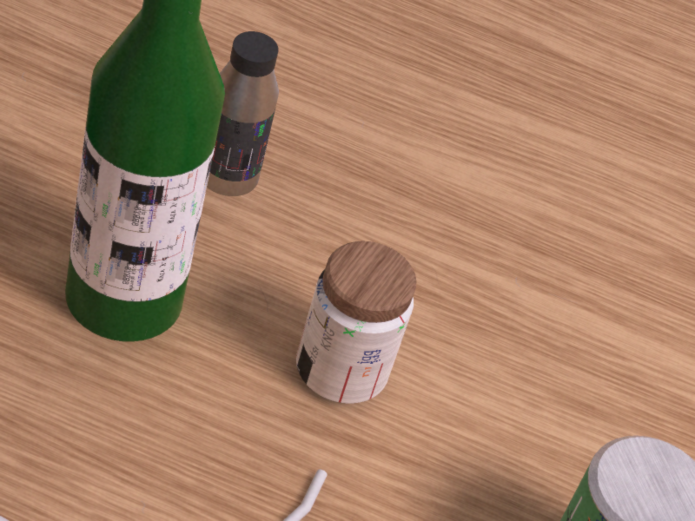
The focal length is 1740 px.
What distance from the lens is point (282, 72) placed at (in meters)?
1.302

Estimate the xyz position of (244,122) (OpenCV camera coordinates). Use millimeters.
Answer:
(-68, -91, 1154)

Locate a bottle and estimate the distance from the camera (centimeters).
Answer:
[245,115], 114.9 centimeters

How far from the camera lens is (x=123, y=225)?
1.024 meters

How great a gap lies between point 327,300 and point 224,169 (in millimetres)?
175

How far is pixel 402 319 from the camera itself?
1056 millimetres

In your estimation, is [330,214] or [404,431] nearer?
[404,431]

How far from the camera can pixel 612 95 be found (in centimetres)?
136.1

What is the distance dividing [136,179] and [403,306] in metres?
0.178

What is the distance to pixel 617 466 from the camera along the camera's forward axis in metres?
0.972

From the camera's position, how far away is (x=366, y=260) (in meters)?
1.057

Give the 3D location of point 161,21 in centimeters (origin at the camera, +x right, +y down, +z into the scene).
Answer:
(-10.0, -12.9, 93.8)

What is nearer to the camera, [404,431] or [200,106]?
[200,106]

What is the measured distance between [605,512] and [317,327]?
218 millimetres

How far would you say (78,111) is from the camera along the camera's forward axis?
123.1 cm

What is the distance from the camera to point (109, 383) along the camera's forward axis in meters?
1.078

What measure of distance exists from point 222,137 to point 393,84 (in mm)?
198
